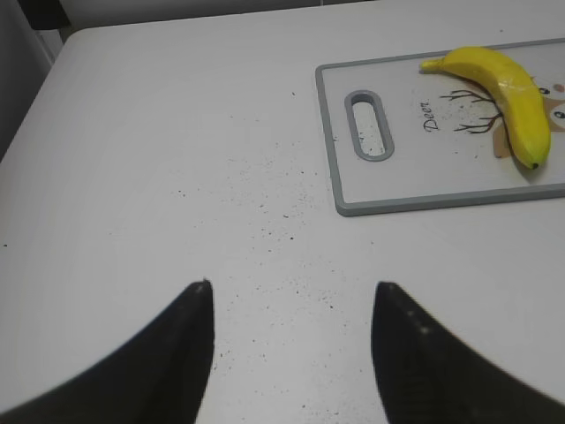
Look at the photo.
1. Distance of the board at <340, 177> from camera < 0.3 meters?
no
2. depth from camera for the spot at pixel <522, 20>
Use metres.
0.57 meters
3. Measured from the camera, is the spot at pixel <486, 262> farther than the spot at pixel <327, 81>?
no
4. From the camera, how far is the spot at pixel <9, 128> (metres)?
0.58 meters
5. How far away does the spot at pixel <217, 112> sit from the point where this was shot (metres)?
0.51 meters
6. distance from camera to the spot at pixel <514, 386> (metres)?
0.07 meters
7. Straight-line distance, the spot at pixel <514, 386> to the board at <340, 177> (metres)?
0.36 meters
